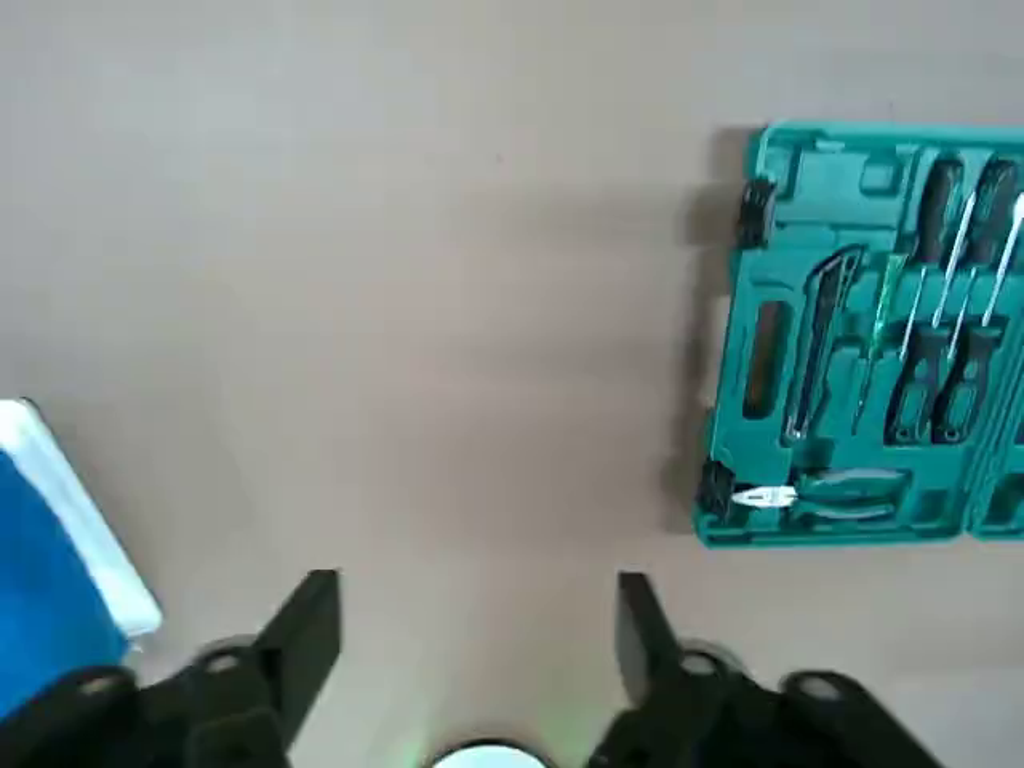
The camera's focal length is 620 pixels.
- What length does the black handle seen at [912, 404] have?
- I'd guess 10.4 cm.
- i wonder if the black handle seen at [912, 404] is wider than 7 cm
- nope
